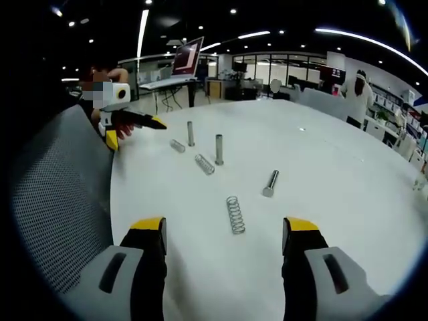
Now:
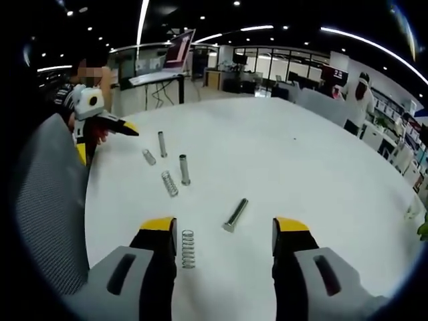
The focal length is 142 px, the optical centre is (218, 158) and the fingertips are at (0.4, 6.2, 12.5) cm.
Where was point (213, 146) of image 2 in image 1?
[234, 136]
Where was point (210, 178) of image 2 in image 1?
[239, 159]
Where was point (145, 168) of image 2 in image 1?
[174, 156]
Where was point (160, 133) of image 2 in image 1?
[189, 123]
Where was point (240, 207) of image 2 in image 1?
[274, 176]
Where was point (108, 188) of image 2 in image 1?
[137, 175]
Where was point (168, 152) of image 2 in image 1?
[195, 141]
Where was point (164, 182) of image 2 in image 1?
[198, 163]
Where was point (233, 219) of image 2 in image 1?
[270, 184]
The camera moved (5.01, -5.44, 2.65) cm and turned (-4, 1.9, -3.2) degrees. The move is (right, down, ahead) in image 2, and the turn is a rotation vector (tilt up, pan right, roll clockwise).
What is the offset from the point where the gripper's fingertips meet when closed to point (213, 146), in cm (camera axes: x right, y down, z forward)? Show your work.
Match in image 1: (234, 136)
Lens distortion: small
With the camera's turn undone = (234, 136) rotated by (4, -1.9, 3.2) degrees = (231, 127)
Parallax in y = 127 − 146 = -19 px
Pixels from centre = 127 − 158 = -31 px
Depth = (focal length × move down − pixels from centre × move ahead) / parallax = (142 × (-5.44) − (-31) × 2.65) / (-19) = (-772.48 − (-82.15)) / (-19) = -690.33 / (-19) = 36.3 cm
Right of the camera ≈ -1.4 cm
Down from the camera ≈ -3.2 cm
From the fingertips = (right, down, depth) − fingertips = (-1.4, -3.2, 36.3) − (0.4, 6.2, 12.5) = (-1.8, -9.4, 23.8) cm
Between the fingers? no
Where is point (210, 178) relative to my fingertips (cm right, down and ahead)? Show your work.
Match in image 1: (239, 159)
Lens distortion: small
With the camera's turn undone = (239, 159) rotated by (4, -1.9, 3.2) degrees = (234, 150)
Parallax in y = 150 − 178 = -28 px
Pixels from centre = 150 − 158 = -8 px
Depth = (focal length × move down − pixels from centre × move ahead) / parallax = (142 × (-5.44) − (-8) × 2.65) / (-28) = (-772.48 − (-21.2)) / (-28) = -751.28 / (-28) = 26.8 cm
Right of the camera = (x − centre x) × depth / focal length = (210 − 218) × 26.8 / 142 = -1.5 cm
Down from the camera = (y − centre y) × depth / focal length = (178 − 158) × 26.8 / 142 = 3.8 cm
From the fingertips = (right, down, depth) − fingertips = (-1.5, 3.8, 26.8) − (0.4, 6.2, 12.5) = (-1.9, -2.4, 14.3) cm
Between the fingers? no
